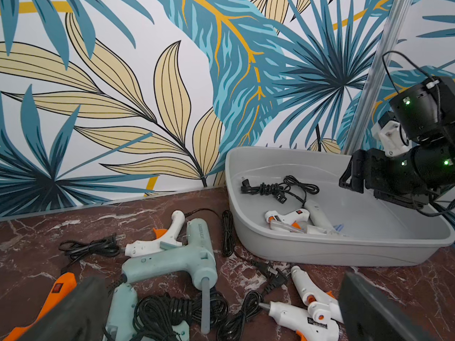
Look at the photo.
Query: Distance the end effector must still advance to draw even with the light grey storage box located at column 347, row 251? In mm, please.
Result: Roughly 262 millimeters
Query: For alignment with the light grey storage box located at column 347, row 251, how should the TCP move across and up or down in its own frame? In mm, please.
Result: Right by 232 millimeters, down by 282 millimeters
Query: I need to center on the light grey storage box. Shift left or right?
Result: Right
